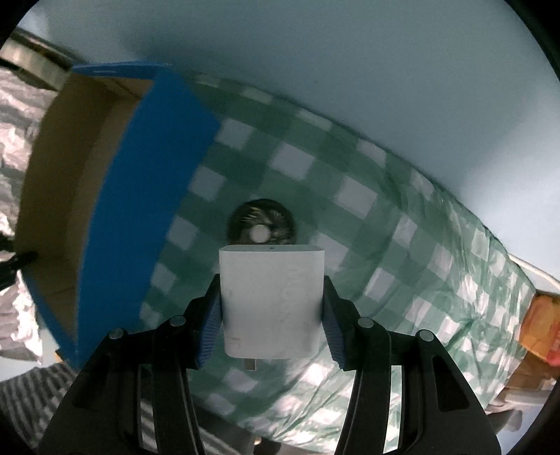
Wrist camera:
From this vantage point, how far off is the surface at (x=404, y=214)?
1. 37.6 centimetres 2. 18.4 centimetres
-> 2
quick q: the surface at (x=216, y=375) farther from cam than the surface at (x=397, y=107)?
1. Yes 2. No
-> 1
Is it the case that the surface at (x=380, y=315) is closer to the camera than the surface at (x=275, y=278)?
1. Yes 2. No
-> 2
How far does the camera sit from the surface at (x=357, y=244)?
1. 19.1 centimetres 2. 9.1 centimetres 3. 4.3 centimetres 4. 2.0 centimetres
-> 1
